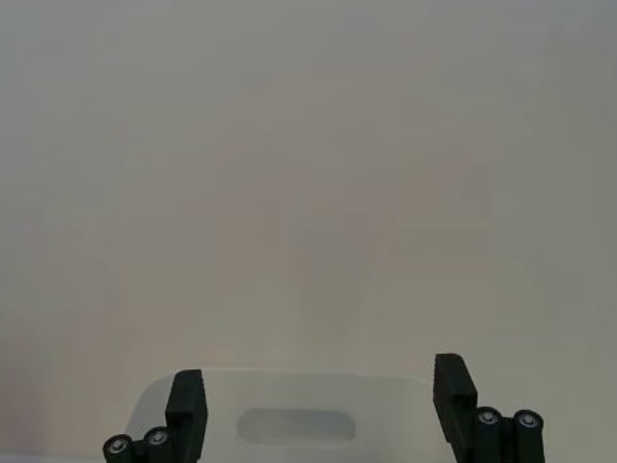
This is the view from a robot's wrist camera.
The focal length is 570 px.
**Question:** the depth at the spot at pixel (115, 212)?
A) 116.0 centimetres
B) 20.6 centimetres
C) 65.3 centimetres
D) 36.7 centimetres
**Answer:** D

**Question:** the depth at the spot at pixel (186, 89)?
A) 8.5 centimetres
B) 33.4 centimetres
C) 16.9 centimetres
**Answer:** B

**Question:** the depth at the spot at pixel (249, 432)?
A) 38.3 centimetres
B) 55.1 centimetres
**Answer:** A

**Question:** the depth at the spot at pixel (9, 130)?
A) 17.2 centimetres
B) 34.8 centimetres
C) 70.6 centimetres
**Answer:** B

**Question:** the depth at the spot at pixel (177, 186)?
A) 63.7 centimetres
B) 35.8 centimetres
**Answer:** B

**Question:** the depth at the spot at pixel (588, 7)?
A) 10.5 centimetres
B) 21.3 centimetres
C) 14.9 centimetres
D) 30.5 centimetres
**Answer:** D

